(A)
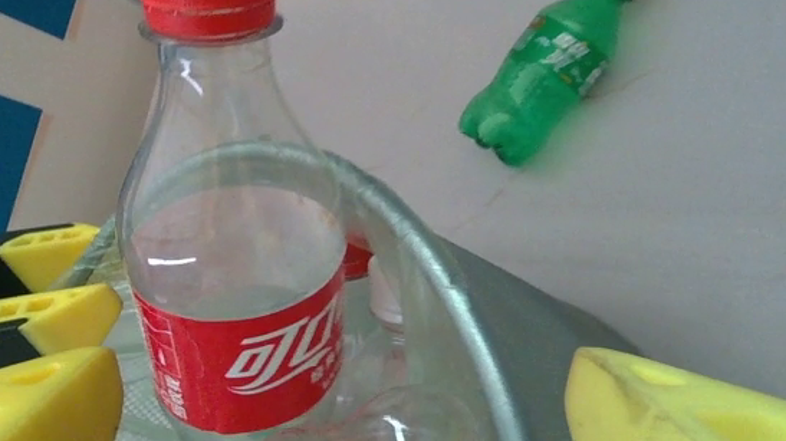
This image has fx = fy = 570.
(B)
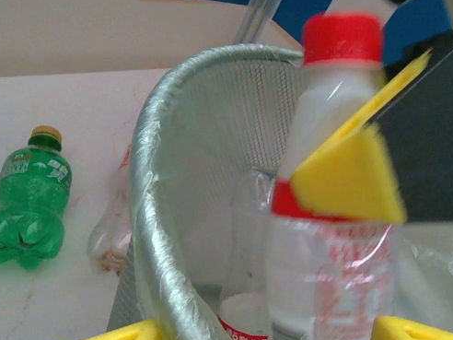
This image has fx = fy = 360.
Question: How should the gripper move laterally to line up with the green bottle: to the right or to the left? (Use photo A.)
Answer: Right.

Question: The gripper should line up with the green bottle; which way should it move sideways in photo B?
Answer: Left.

